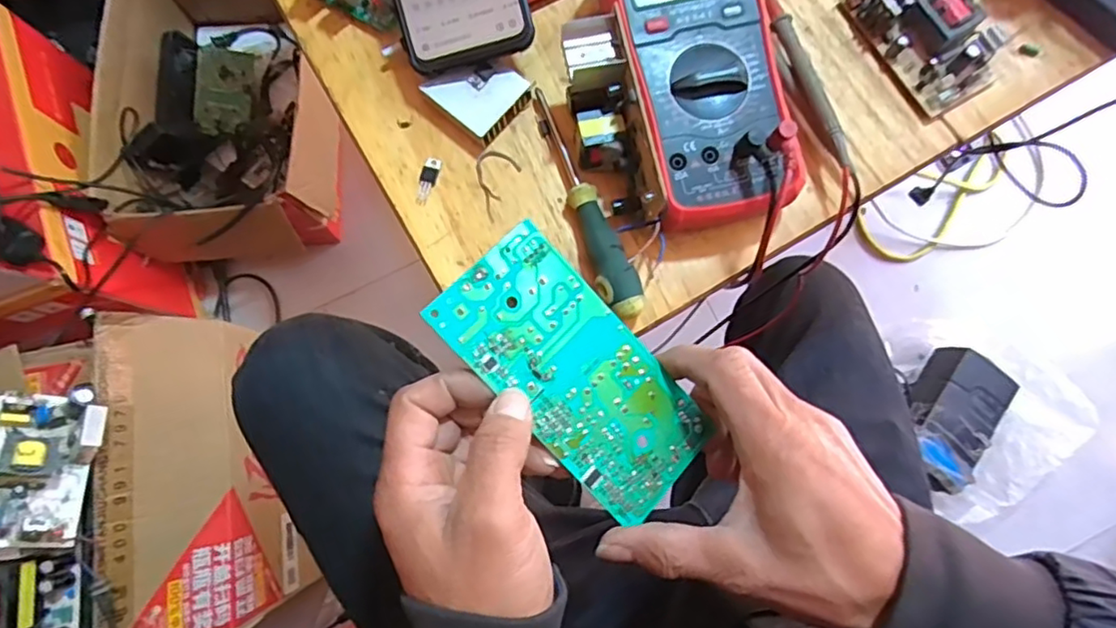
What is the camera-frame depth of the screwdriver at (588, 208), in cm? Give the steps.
Edges: (534, 91), (642, 311)
Actual span across the line of sight: about 14.8 cm
Span in pixels = sqrt((642 - 534)^2 + (311 - 91)^2) = 245 px
Focal length: about 610 px
Depth = focal length * actual span / span in pixels = 610 * 14.8 / 245 = 36.8 cm
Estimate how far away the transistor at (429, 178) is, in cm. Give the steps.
Edges: (434, 158), (420, 203)
Actual span across the line of sight: about 3.0 cm
Span in pixels = sqrt((434 - 420)^2 + (203 - 158)^2) = 47 px
Depth = focal length * actual span / span in pixels = 610 * 3.0 / 47 = 38.9 cm
